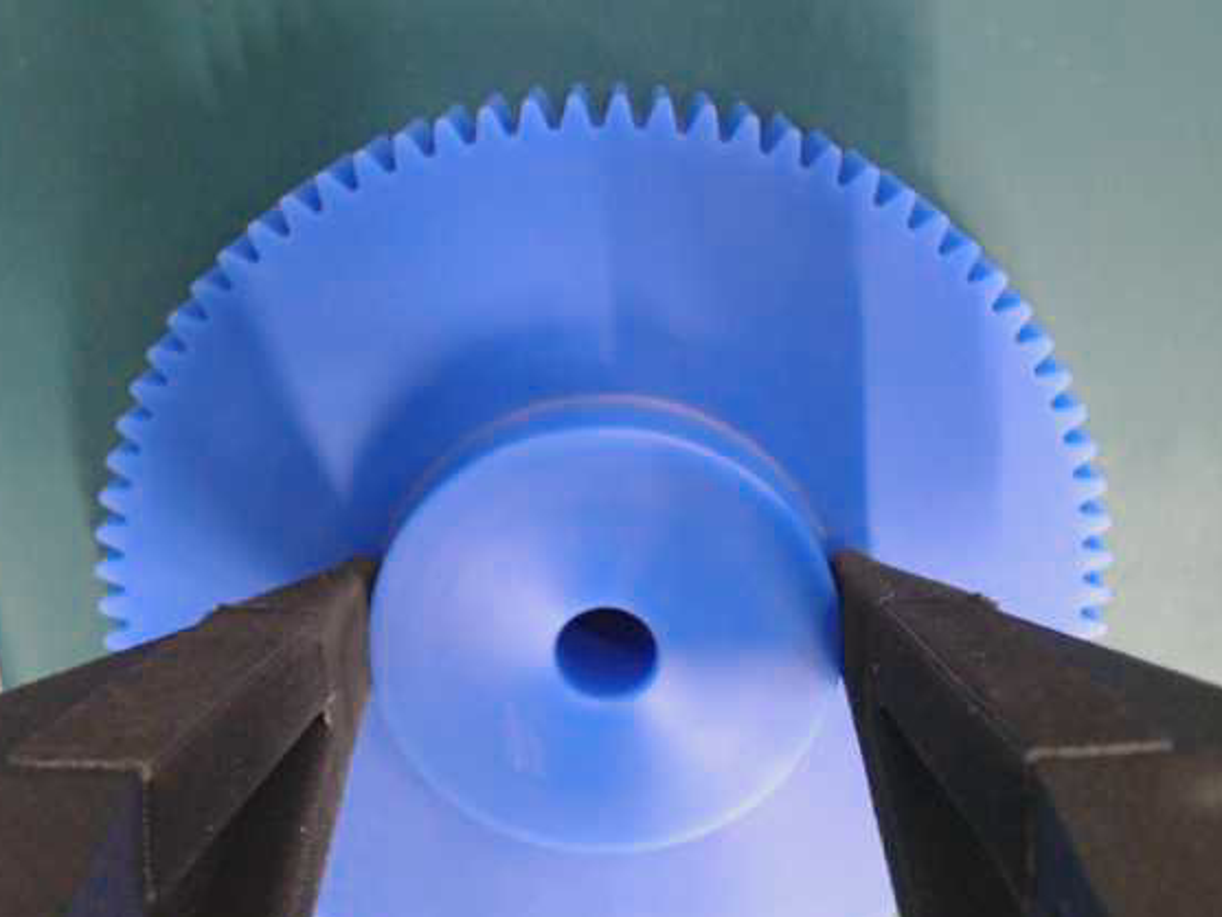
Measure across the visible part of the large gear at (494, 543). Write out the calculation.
Physical size ≈ 12.4 cm
Edges: (106, 551), (1104, 531)
Apparent size = √((1104 - 106)² + (551 - 531)²) = 998 px
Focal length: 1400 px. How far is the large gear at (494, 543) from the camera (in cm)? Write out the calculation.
Depth = focal length · physical size / apparent size = 1400 · 12.4 / 998 = 17.4 cm
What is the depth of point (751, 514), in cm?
16.1
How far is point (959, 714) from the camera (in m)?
0.112
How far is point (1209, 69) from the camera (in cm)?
16.4
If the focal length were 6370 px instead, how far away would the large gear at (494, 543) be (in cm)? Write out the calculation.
Depth = focal length · physical size / apparent size = 6370 · 12.4 / 998 = 79.1 cm
